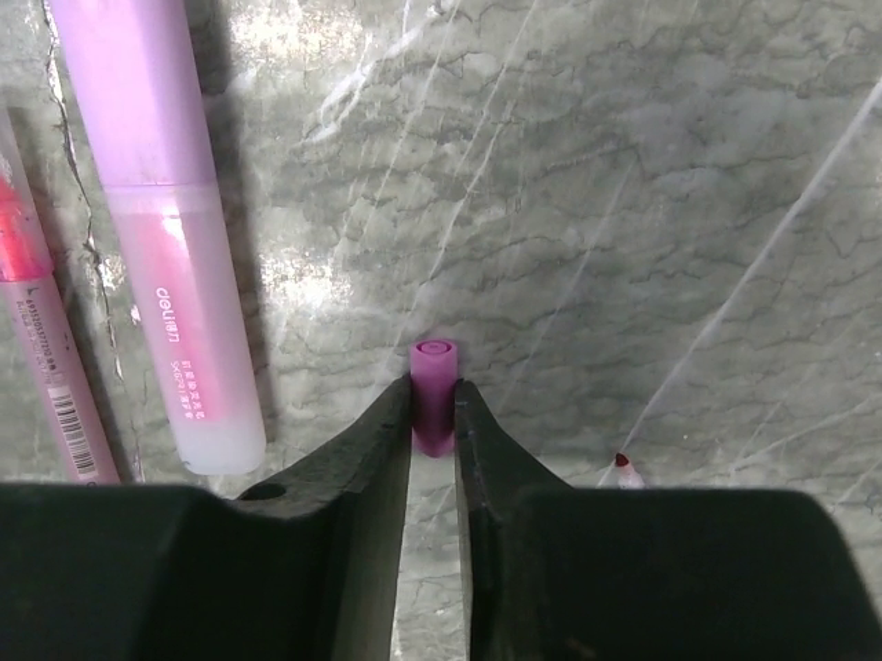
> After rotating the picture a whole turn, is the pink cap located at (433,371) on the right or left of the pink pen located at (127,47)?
right
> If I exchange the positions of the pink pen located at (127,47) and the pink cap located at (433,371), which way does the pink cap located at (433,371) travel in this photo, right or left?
left
